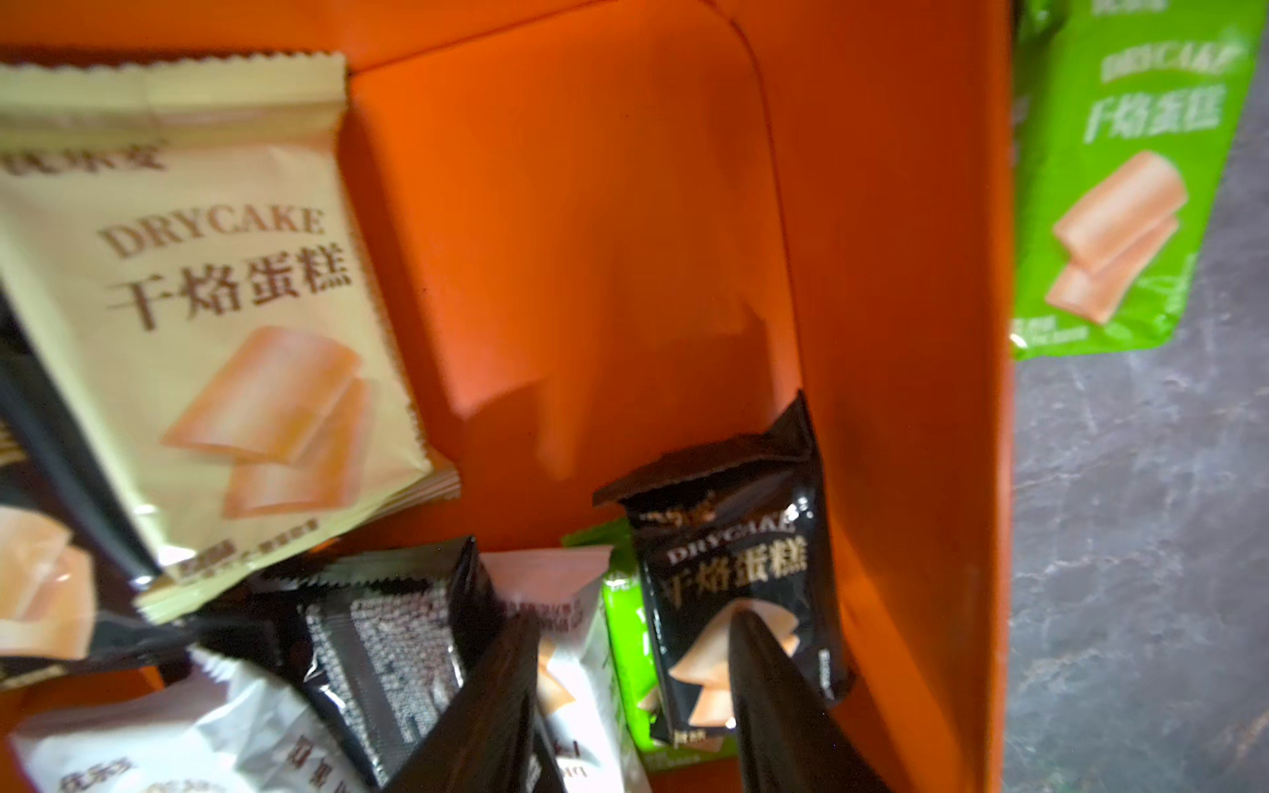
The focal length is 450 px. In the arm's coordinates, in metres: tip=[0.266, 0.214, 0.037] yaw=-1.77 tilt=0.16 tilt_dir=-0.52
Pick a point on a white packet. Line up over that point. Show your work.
White packet: pixel (548, 582)
Where the gripper would land: (628, 621)
Error right in the picture: about -0.018 m
Error up in the picture: about 0.010 m
Picture right, in the arm's axes = (cos(yaw), sin(yaw)) = (cos(-1.77), sin(-1.77)) = (-0.198, -0.980)
Picture up, in the arm's axes = (-sin(yaw), cos(yaw)) = (0.980, -0.198)
Move = error right * picture right + error up * picture up = -0.018 * (-0.198, -0.980) + 0.010 * (0.980, -0.198) = (0.013, 0.016) m
New position = tip + move = (0.266, 0.214) + (0.013, 0.016) = (0.279, 0.230) m
Length of the move = sqrt(0.013^2 + 0.016^2) = 0.021 m
Lined up already (within 0.02 m)? 0.021 >= 0.02, so no
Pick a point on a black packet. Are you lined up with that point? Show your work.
Black packet: pixel (724, 507)
Where the gripper would land: (628, 621)
Error right in the picture: about 0.019 m
Error up in the picture: about 0.028 m
Picture right, in the arm's axes = (cos(yaw), sin(yaw)) = (cos(-1.77), sin(-1.77)) = (-0.198, -0.980)
Picture up, in the arm's axes = (-sin(yaw), cos(yaw)) = (0.980, -0.198)
Move = error right * picture right + error up * picture up = 0.019 * (-0.198, -0.980) + 0.028 * (0.980, -0.198) = (0.024, -0.024) m
New position = tip + move = (0.266, 0.214) + (0.024, -0.024) = (0.290, 0.190) m
Length of the move = sqrt(0.024^2 + (-0.024)^2) = 0.034 m
Lined up (within 0.02 m)? 0.034 >= 0.02, so no
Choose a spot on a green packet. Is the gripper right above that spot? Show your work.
Green packet: pixel (1130, 73)
Where the gripper would land: (628, 621)
Error right in the picture: about 0.096 m
Error up in the picture: about 0.106 m
Picture right, in the arm's axes = (cos(yaw), sin(yaw)) = (cos(-1.77), sin(-1.77)) = (-0.198, -0.980)
Picture up, in the arm's axes = (-sin(yaw), cos(yaw)) = (0.980, -0.198)
Move = error right * picture right + error up * picture up = 0.096 * (-0.198, -0.980) + 0.106 * (0.980, -0.198) = (0.085, -0.115) m
New position = tip + move = (0.266, 0.214) + (0.085, -0.115) = (0.351, 0.099) m
Length of the move = sqrt(0.085^2 + (-0.115)^2) = 0.143 m
Lined up (within 0.02 m)? 0.143 >= 0.02, so no
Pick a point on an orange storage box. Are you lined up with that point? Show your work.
Orange storage box: pixel (685, 205)
Where the gripper would land: (628, 621)
Error right in the picture: about 0.012 m
Error up in the picture: about 0.083 m
Picture right, in the arm's axes = (cos(yaw), sin(yaw)) = (cos(-1.77), sin(-1.77)) = (-0.198, -0.980)
Picture up, in the arm's axes = (-sin(yaw), cos(yaw)) = (0.980, -0.198)
Move = error right * picture right + error up * picture up = 0.012 * (-0.198, -0.980) + 0.083 * (0.980, -0.198) = (0.079, -0.028) m
New position = tip + move = (0.266, 0.214) + (0.079, -0.028) = (0.345, 0.186) m
Length of the move = sqrt(0.079^2 + (-0.028)^2) = 0.084 m
Lined up (within 0.02 m)? 0.084 >= 0.02, so no
